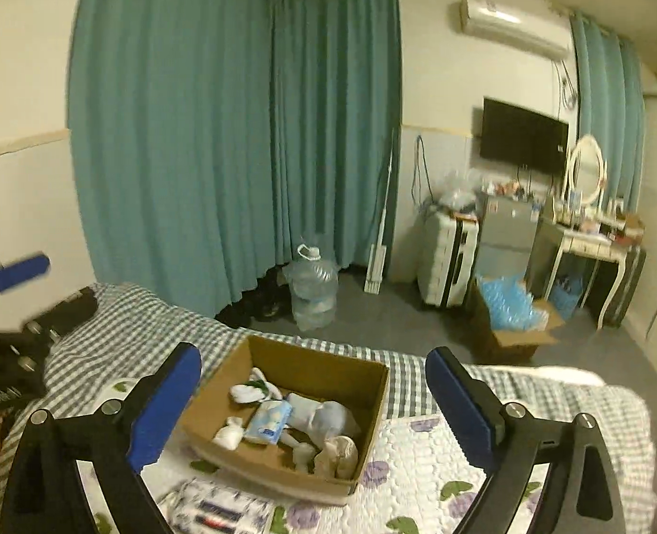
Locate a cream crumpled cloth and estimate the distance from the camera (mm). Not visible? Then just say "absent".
338,454, 292 mm

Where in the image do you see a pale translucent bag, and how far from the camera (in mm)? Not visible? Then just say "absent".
324,416, 349 mm

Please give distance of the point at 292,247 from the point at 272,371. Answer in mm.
1765 mm.

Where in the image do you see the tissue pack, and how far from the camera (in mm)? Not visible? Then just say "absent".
269,421, 353 mm

